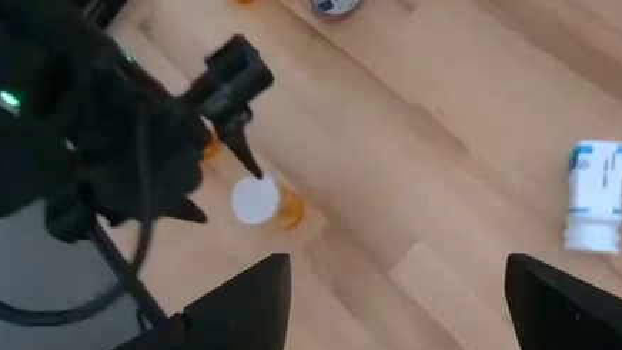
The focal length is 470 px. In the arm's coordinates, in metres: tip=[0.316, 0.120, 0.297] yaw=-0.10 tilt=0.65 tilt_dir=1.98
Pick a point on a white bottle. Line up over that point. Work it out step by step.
White bottle: at (599, 155)
Where the gripper would land: (497, 281)
Offset right in the picture ≈ 0.081 m
Offset up in the picture ≈ 0.092 m
Picture right, in the arm's axes = (cos(yaw), sin(yaw)) = (cos(-0.10), sin(-0.10)) = (0.995, -0.100)
Picture up, in the arm's axes = (-sin(yaw), cos(yaw)) = (0.100, 0.995)
Move = offset right × picture right + offset up × picture up = 0.081 × (0.995, -0.100) + 0.092 × (0.100, 0.995) = (0.090, 0.083) m
Goal = tip + move = (0.316, 0.120) + (0.090, 0.083) = (0.406, 0.203) m
Distance to move = √(0.090² + 0.083²) = 0.122 m
Lined up before the move (within 0.02 m)? 0.122 ≥ 0.02, so no
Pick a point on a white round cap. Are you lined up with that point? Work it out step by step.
White round cap: at (254, 196)
Where the gripper would land: (497, 281)
Offset right in the picture ≈ -0.196 m
Offset up in the picture ≈ 0.073 m
Picture right, in the arm's axes = (cos(yaw), sin(yaw)) = (cos(-0.10), sin(-0.10)) = (0.995, -0.100)
Picture up, in the arm's axes = (-sin(yaw), cos(yaw)) = (0.100, 0.995)
Move = offset right × picture right + offset up × picture up = -0.196 × (0.995, -0.100) + 0.073 × (0.100, 0.995) = (-0.188, 0.092) m
Goal = tip + move = (0.316, 0.120) + (-0.188, 0.092) = (0.128, 0.212) m
Distance to move = √((-0.188)² + 0.092²) = 0.209 m
Lined up (within 0.02 m)? 0.209 ≥ 0.02, so no
